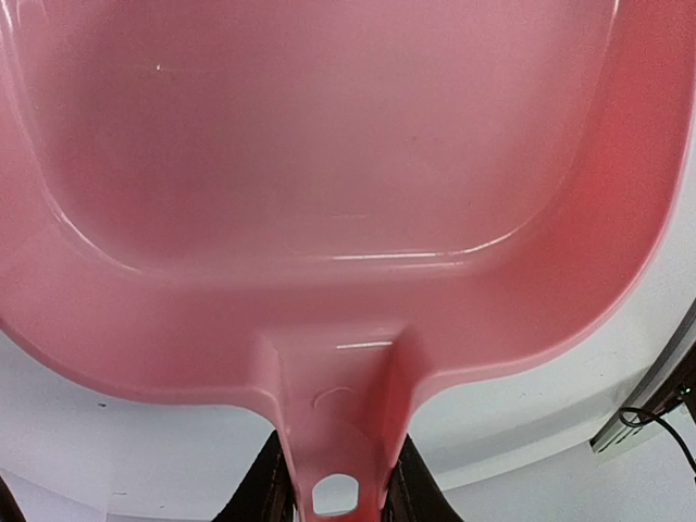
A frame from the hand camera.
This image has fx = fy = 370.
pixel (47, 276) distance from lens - 2.2 inches
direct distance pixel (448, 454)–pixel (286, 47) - 10.7 inches
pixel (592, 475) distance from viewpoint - 12.4 inches
